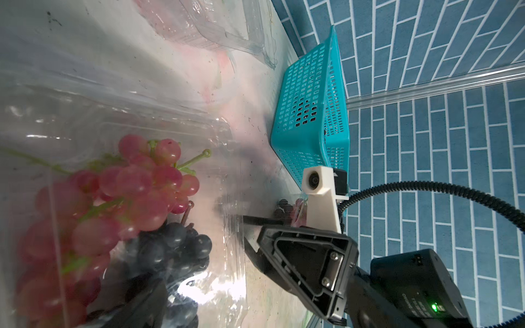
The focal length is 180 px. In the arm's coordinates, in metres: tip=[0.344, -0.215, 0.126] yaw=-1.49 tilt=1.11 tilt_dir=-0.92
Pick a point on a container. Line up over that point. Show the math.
Container: pixel (68, 116)
Going straight down, the gripper lands at: (138, 242)
Gap right in the picture ≈ -0.045 m
Gap up in the picture ≈ 0.087 m
Picture right, in the arm's axes = (cos(yaw), sin(yaw)) = (cos(-1.49), sin(-1.49)) = (0.081, -0.997)
Picture up, in the arm's axes = (-sin(yaw), cos(yaw)) = (0.997, 0.081)
Move = gap right × picture right + gap up × picture up = -0.045 × (0.081, -0.997) + 0.087 × (0.997, 0.081) = (0.083, 0.052) m
Target = tip + move = (0.344, -0.215) + (0.083, 0.052) = (0.427, -0.163) m
Distance to move = √(0.083² + 0.052²) = 0.098 m
Lined up already (within 0.02 m)? 0.098 ≥ 0.02, so no
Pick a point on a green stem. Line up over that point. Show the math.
Green stem: pixel (50, 165)
Going straight down, the gripper lands at: (138, 242)
Gap right in the picture ≈ -0.053 m
Gap up in the picture ≈ 0.057 m
Picture right, in the arm's axes = (cos(yaw), sin(yaw)) = (cos(-1.49), sin(-1.49)) = (0.081, -0.997)
Picture up, in the arm's axes = (-sin(yaw), cos(yaw)) = (0.997, 0.081)
Move = gap right × picture right + gap up × picture up = -0.053 × (0.081, -0.997) + 0.057 × (0.997, 0.081) = (0.053, 0.057) m
Target = tip + move = (0.344, -0.215) + (0.053, 0.057) = (0.397, -0.158) m
Distance to move = √(0.053² + 0.057²) = 0.078 m
Lined up already (within 0.02 m)? 0.078 ≥ 0.02, so no
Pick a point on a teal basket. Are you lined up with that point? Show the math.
Teal basket: pixel (310, 135)
Going straight down, the gripper lands at: (138, 242)
Gap right in the picture ≈ 0.198 m
Gap up in the picture ≈ 0.111 m
Picture right, in the arm's axes = (cos(yaw), sin(yaw)) = (cos(-1.49), sin(-1.49)) = (0.081, -0.997)
Picture up, in the arm's axes = (-sin(yaw), cos(yaw)) = (0.997, 0.081)
Move = gap right × picture right + gap up × picture up = 0.198 × (0.081, -0.997) + 0.111 × (0.997, 0.081) = (0.127, -0.188) m
Target = tip + move = (0.344, -0.215) + (0.127, -0.188) = (0.471, -0.403) m
Distance to move = √(0.127² + (-0.188)²) = 0.227 m
Lined up (within 0.02 m)? 0.227 ≥ 0.02, so no
